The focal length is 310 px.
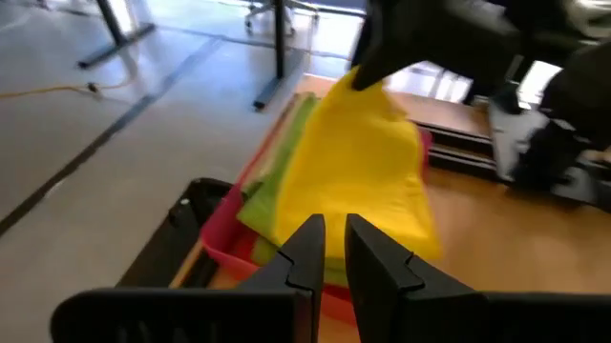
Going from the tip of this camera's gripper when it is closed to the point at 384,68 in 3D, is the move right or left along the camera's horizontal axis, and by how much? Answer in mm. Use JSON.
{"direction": "right", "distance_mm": 47}

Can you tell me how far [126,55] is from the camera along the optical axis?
2447 millimetres

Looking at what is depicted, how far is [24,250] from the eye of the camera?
127.7 cm

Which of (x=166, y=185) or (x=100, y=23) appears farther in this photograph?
(x=100, y=23)

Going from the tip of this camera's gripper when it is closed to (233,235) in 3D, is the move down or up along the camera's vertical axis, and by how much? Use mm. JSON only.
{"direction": "down", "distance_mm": 44}

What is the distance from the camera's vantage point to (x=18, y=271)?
121.5 centimetres

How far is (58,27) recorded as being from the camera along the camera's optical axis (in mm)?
2785

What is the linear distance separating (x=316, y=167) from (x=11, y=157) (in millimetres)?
2120

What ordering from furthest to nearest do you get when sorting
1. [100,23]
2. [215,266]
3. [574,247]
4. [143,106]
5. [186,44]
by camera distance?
[100,23], [186,44], [143,106], [574,247], [215,266]

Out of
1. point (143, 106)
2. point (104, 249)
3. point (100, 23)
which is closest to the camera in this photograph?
point (104, 249)

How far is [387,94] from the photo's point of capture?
26.6 centimetres

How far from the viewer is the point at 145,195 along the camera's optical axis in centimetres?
148.5

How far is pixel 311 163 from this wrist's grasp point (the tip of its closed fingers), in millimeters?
156

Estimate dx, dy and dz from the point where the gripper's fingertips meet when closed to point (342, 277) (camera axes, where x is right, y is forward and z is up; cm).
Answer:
(2.1, 17.4, -7.6)

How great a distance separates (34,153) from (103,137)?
1.120 ft

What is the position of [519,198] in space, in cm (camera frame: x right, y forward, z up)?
(27.8, 40.3, -3.2)

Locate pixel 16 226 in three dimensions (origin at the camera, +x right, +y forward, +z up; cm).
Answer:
(-129.3, 135.6, -23.1)

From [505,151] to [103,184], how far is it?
67.08 inches

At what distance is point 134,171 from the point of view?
159.9 cm

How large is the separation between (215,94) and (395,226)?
2.032m

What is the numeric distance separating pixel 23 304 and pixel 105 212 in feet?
1.408

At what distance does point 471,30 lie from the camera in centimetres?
15.6

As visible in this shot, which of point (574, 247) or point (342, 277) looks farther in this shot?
point (574, 247)

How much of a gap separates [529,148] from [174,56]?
259.2 cm

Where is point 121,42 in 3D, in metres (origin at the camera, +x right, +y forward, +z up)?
(-1.569, 2.570, 1.111)

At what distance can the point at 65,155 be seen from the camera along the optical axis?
5.458ft

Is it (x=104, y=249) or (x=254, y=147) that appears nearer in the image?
(x=104, y=249)
